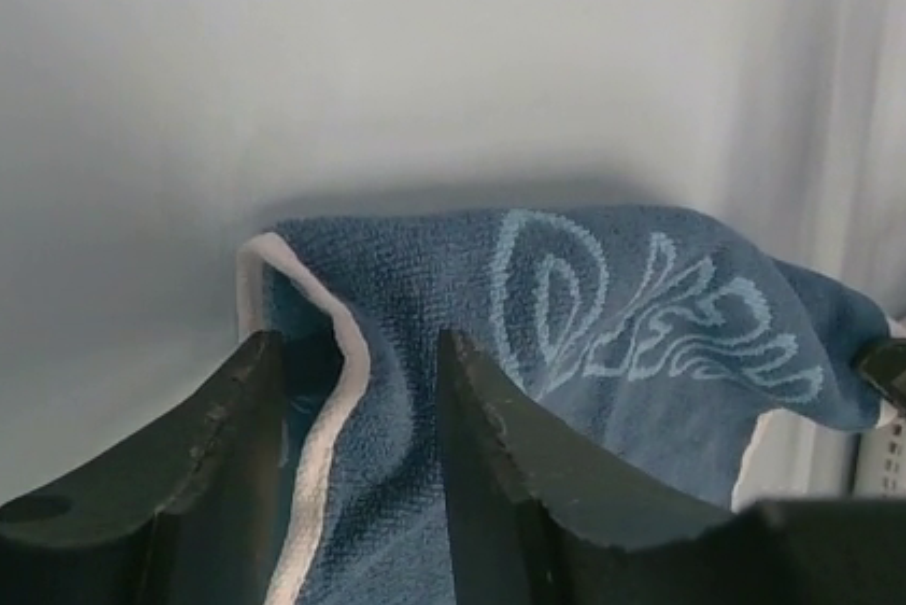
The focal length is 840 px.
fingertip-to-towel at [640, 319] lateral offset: right 7.9 cm
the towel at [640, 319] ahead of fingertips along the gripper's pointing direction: 5.4 cm
